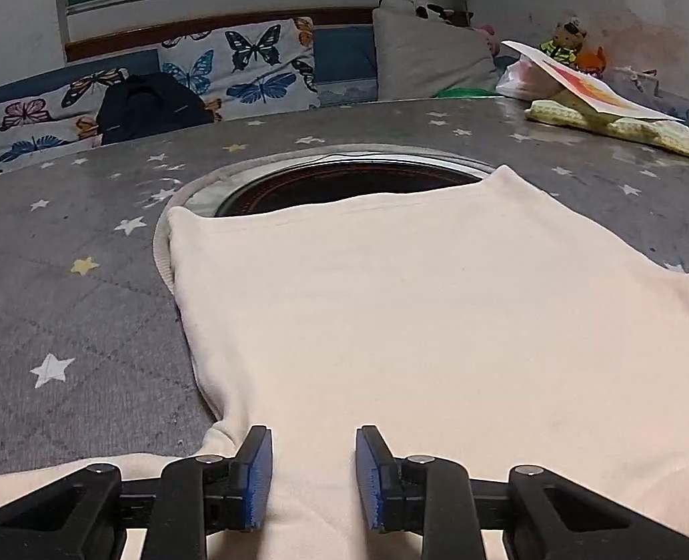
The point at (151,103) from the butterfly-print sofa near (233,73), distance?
0.390 m
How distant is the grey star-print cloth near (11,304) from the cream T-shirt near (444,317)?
0.255 m
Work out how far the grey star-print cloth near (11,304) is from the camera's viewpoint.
0.257 m
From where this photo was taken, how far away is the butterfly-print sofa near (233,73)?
1.704 m
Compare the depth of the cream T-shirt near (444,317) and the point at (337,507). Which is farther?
the cream T-shirt near (444,317)
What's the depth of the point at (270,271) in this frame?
0.271 m
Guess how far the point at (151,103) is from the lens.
1.440 m
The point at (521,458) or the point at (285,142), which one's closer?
the point at (521,458)
